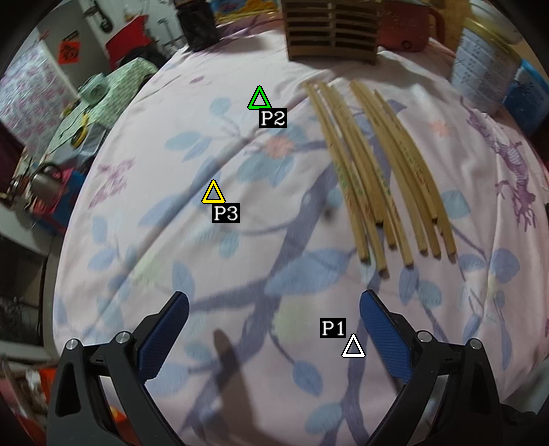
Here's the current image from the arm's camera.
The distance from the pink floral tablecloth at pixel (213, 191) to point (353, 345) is 6 inches.
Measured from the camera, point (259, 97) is 8 inches away.
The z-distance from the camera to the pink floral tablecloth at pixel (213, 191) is 6 inches.
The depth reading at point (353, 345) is 4 inches.
